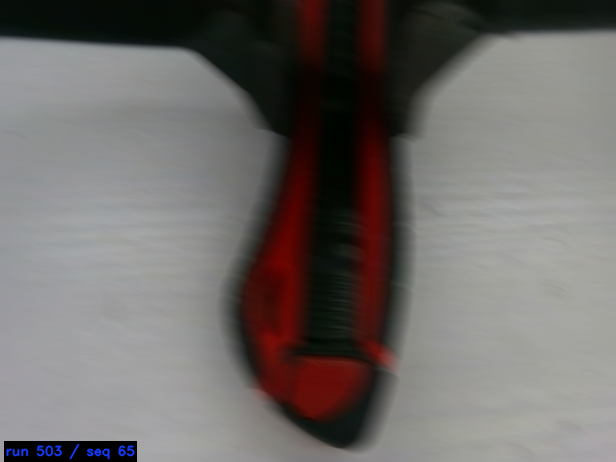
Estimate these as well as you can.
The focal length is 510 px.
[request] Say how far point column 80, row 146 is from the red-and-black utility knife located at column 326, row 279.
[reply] Approximately 85 mm.
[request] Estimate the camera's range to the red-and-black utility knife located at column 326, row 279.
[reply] Approximately 117 mm.
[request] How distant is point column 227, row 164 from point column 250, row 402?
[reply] About 65 mm, straight-line.
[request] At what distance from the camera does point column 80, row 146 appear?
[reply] Close to 148 mm.
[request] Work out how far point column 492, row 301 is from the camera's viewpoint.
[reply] That's 136 mm.
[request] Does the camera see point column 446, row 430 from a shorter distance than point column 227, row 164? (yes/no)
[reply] yes
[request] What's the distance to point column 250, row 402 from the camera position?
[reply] Roughly 125 mm from the viewpoint.
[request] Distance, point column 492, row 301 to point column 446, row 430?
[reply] About 35 mm apart.
